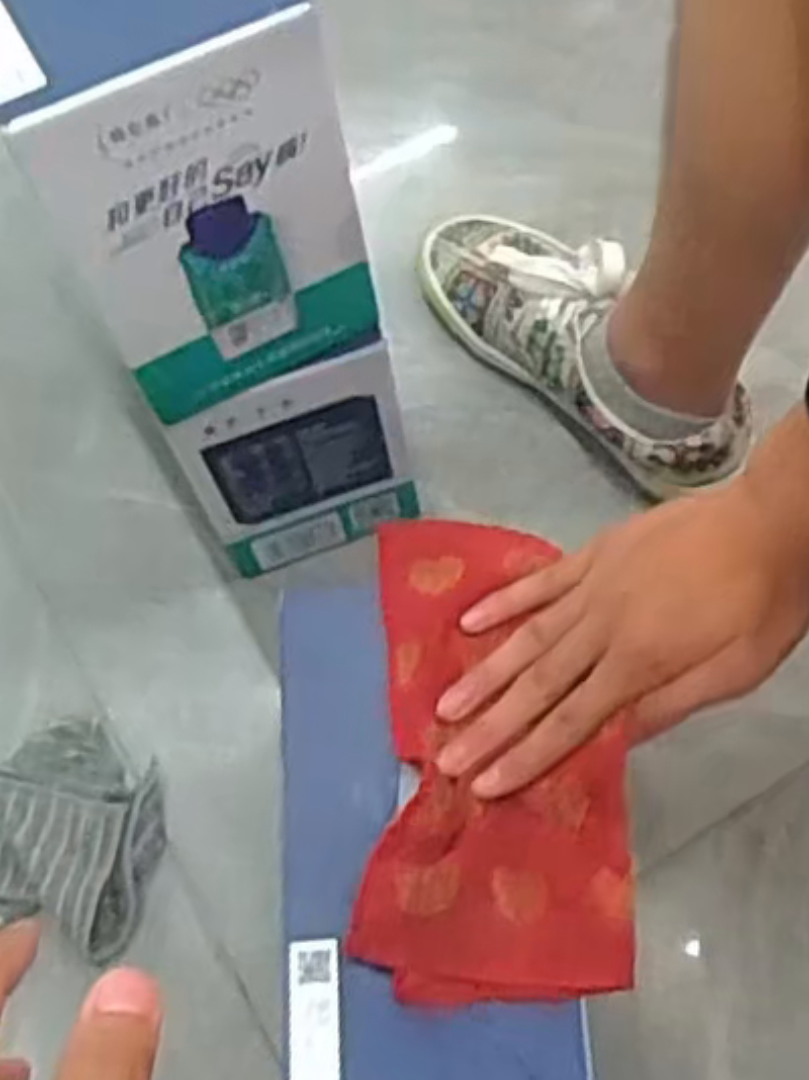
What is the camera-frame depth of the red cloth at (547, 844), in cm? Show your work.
Edges: (489, 526), (489, 1004)
Real span parallel to the image plane ~ 21.7 cm
Span in pixels = 1004 - 526 = 478 px
Focal length ~ 1220 px
Distance from the camera = focal length * real span / span in pixels = 1220 * 21.7 / 478 = 55.4 cm
